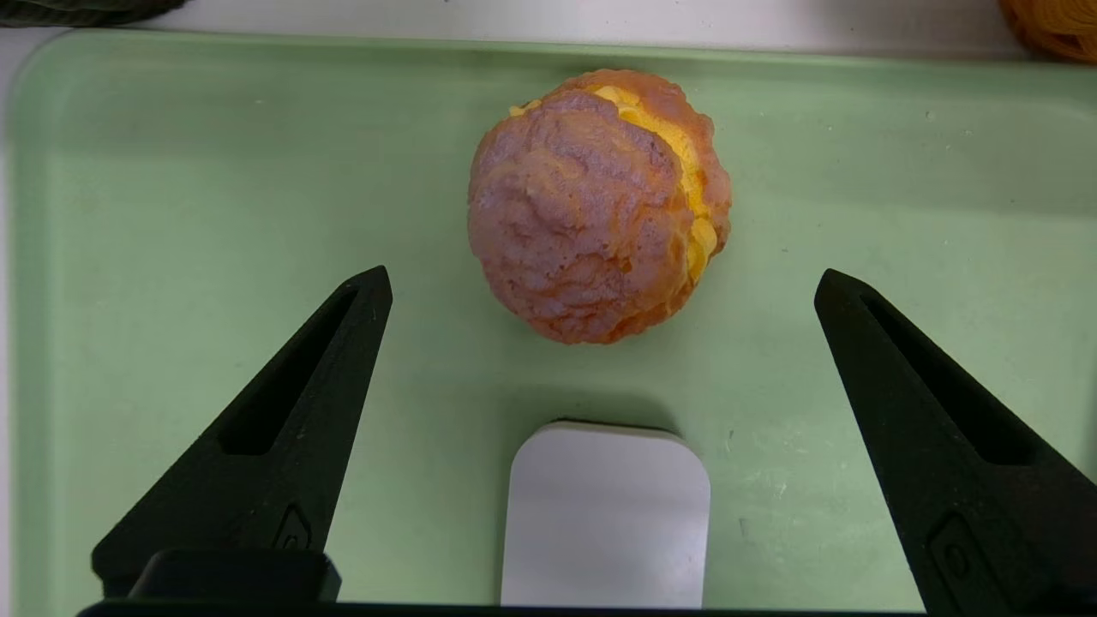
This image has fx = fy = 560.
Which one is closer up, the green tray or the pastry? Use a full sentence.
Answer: Comparing the green tray and the pastry, the smaller distance from the camera belongs to the pastry.
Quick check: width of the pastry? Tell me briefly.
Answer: The breadth of the pastry is about 2.8 inches.
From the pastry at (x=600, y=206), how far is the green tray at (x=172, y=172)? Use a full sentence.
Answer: A string stretched from the pastry to the green tray would measure 6.7 inches.
